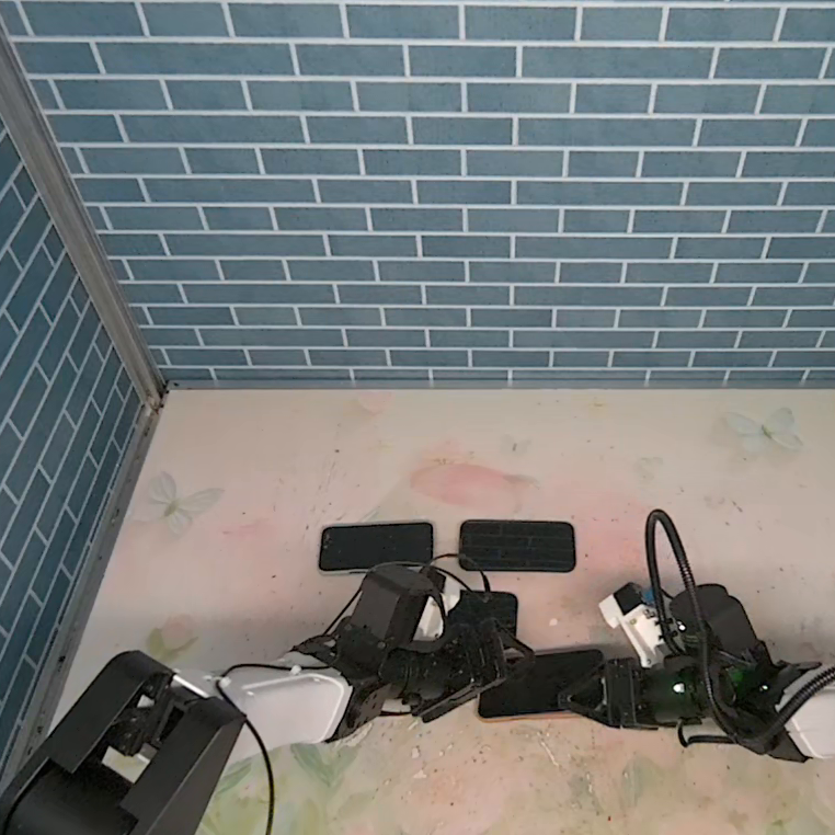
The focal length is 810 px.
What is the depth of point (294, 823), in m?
0.834
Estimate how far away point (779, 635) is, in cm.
97.2
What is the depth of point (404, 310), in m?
1.168
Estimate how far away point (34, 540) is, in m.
0.966
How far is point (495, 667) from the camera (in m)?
0.799
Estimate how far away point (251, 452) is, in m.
1.159
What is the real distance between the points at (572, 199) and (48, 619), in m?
0.842
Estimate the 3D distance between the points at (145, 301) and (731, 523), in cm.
88.0
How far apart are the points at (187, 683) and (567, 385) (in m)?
0.841
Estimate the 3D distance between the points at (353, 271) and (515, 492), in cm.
37.8
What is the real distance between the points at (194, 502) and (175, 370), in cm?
27.0
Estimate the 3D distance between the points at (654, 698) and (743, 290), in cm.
61.4
